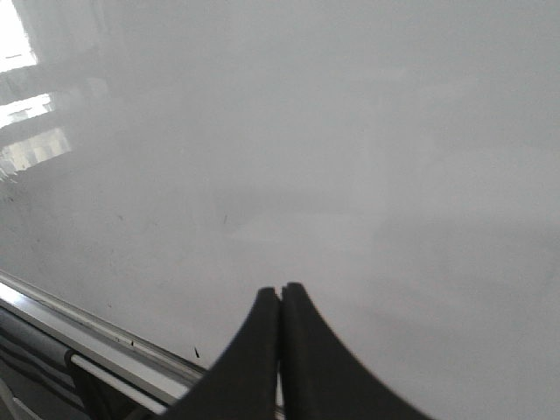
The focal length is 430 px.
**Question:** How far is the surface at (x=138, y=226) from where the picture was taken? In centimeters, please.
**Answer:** 30.2 centimeters

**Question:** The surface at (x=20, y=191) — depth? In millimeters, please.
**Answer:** 392 millimeters

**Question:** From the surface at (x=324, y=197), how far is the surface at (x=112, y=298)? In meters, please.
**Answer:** 0.266 meters

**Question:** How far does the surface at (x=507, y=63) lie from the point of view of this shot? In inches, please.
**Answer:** 5.3 inches

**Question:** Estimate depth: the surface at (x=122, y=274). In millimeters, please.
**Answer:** 350 millimeters

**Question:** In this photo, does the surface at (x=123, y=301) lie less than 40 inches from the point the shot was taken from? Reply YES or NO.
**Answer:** YES

